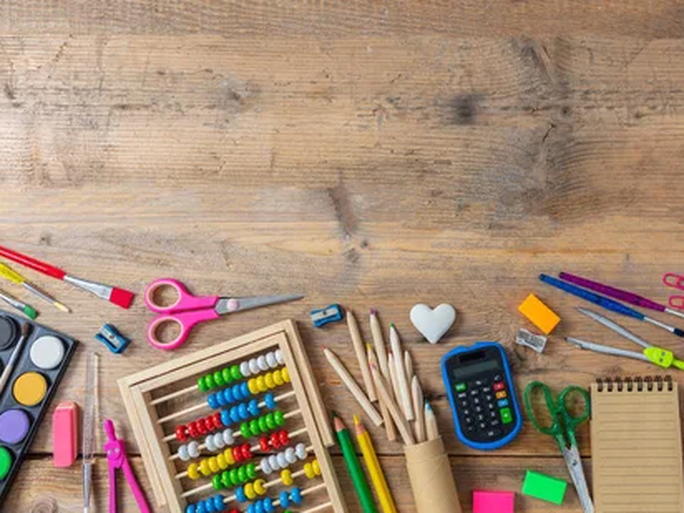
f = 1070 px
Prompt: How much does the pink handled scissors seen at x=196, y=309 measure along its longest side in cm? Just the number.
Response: 12.8

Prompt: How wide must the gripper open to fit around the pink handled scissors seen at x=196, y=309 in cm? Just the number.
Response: 4.9

